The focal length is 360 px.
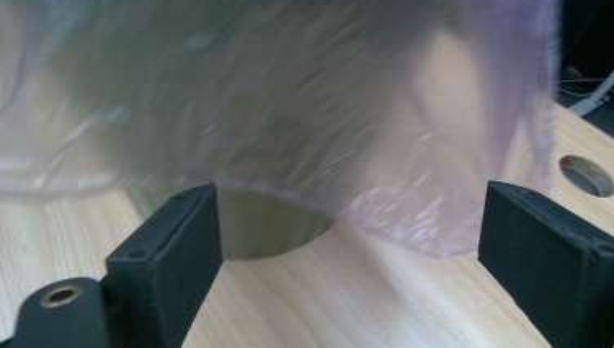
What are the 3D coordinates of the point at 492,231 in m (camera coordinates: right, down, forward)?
(0.047, 0.015, 0.088)

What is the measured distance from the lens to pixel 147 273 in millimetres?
64

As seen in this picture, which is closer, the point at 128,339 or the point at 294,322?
the point at 128,339

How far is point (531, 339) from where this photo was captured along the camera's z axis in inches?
8.15

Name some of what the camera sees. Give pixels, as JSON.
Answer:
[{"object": "bag", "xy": [301, 102]}]

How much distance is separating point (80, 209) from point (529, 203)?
240 millimetres

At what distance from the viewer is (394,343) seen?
0.196m

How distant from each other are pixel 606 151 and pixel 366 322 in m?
0.315

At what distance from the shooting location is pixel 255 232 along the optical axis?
19.9 cm

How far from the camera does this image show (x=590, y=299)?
0.197 ft

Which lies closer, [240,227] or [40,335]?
[40,335]

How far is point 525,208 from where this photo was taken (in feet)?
0.251

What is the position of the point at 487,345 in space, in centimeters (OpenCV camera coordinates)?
(10.5, 10.0, 20.1)

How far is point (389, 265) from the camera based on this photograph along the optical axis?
0.227 meters

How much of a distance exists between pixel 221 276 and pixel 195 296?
0.438ft

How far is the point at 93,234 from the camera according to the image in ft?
0.703

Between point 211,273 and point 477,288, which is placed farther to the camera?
point 477,288

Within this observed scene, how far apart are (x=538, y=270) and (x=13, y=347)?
0.299ft
